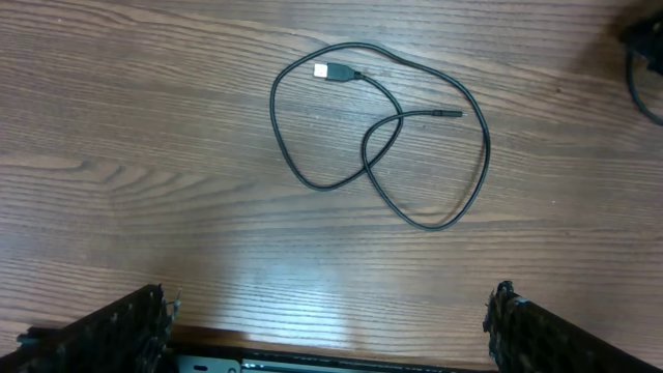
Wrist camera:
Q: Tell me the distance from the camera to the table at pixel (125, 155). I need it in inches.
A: Approx. 14.1 inches
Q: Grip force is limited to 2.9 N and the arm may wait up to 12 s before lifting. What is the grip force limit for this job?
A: 2.9 N
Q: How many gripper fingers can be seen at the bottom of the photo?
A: Two fingers
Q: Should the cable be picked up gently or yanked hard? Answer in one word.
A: Gently
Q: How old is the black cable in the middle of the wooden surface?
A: The photo can't show how old the cable is.
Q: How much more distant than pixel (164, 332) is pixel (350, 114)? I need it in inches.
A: Approx. 10.3 inches
